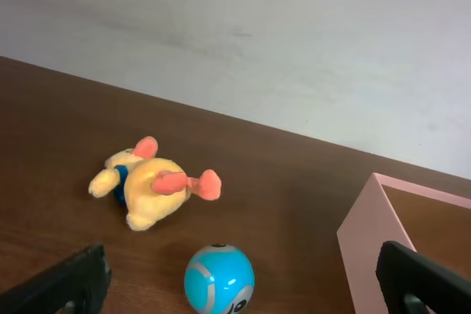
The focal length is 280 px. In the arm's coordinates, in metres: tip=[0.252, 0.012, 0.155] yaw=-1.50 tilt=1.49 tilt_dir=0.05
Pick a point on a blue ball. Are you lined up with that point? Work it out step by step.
Blue ball: at (219, 273)
Spot straight below the gripper: below the picture
Error right in the picture ≈ 0.008 m
Error up in the picture ≈ 0.076 m
Picture right, in the arm's axes = (cos(yaw), sin(yaw)) = (cos(-1.50), sin(-1.50)) = (0.071, -0.997)
Picture up, in the arm's axes = (-sin(yaw), cos(yaw)) = (0.997, 0.071)
Move = error right · picture right + error up · picture up = 0.008 · (0.071, -0.997) + 0.076 · (0.997, 0.071) = (0.076, -0.003) m
New position = tip + move = (0.252, 0.012) + (0.076, -0.003) = (0.328, 0.009) m
Distance to move = √(0.076² + (-0.003)²) = 0.076 m
Lined up (within 0.02 m)? 0.076 ≥ 0.02, so no
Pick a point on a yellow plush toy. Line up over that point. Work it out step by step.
Yellow plush toy: at (151, 186)
Spot straight below the gripper: below the picture
Error right in the picture ≈ -0.063 m
Error up in the picture ≈ 0.142 m
Picture right, in the arm's axes = (cos(yaw), sin(yaw)) = (cos(-1.50), sin(-1.50)) = (0.071, -0.997)
Picture up, in the arm's axes = (-sin(yaw), cos(yaw)) = (0.997, 0.071)
Move = error right · picture right + error up · picture up = -0.063 · (0.071, -0.997) + 0.142 · (0.997, 0.071) = (0.137, 0.073) m
New position = tip + move = (0.252, 0.012) + (0.137, 0.073) = (0.389, 0.085) m
Distance to move = √(0.137² + 0.073²) = 0.155 m
Lined up before moving (within 0.02 m)? 0.155 ≥ 0.02, so no
